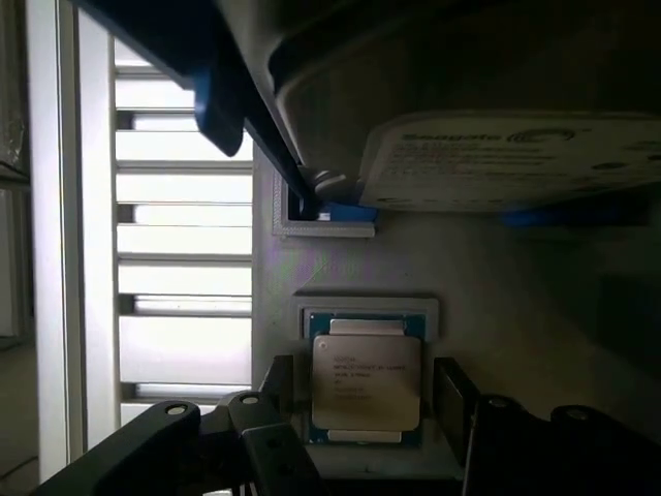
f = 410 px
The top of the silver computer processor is 2 centimetres above the table.
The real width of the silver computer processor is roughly 4 centimetres.
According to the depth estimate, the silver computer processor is 16 centimetres from the camera.
